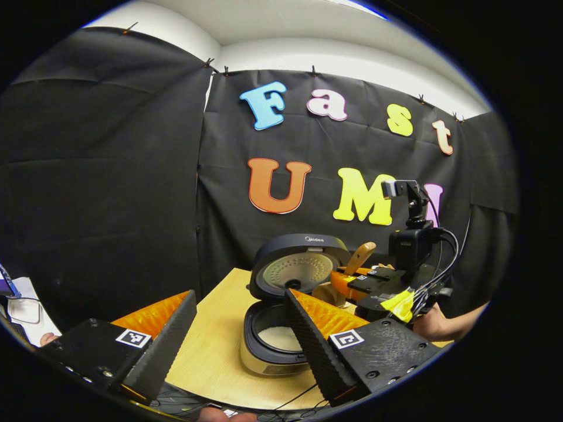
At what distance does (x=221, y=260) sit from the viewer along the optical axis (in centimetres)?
94.9

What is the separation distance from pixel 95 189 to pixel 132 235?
270mm

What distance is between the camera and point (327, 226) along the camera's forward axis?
2.941ft

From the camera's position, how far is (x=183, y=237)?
833mm

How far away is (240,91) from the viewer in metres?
0.840

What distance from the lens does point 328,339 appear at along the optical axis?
0.072 metres

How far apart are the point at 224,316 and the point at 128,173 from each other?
684 mm

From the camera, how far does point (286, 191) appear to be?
900mm

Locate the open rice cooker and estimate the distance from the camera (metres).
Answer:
[278,310], 0.415 metres

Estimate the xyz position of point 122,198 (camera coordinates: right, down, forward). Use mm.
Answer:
(-585, -57, 509)

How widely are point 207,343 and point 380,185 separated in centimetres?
101.9

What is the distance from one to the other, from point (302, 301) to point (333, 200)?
81.1cm

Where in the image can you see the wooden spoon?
(359, 258)

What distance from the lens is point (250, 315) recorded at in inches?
14.75

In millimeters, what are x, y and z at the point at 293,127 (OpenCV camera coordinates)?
(78, -478, 866)

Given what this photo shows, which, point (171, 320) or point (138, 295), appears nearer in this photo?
point (171, 320)

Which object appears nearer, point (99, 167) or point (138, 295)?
point (99, 167)

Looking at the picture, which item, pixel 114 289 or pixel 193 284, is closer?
pixel 114 289

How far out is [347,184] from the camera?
2.877 feet
